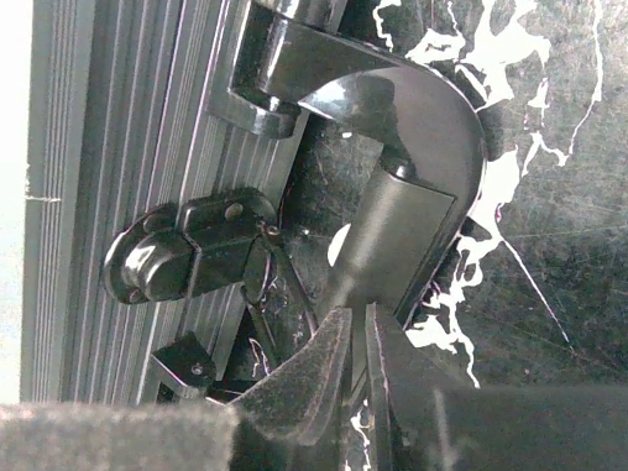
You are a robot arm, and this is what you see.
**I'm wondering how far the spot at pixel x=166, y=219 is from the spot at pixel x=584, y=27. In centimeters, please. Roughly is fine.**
Approximately 11 cm.

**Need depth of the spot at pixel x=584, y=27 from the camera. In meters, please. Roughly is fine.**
The camera is 0.12 m from the spot at pixel x=584, y=27.

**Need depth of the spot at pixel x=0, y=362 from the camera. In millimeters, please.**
I'd say 138 mm.

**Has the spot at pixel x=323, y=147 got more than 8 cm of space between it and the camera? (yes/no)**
yes

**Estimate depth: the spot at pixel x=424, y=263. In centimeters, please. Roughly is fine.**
About 14 cm from the camera.

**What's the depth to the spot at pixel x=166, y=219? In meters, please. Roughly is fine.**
Maybe 0.14 m.

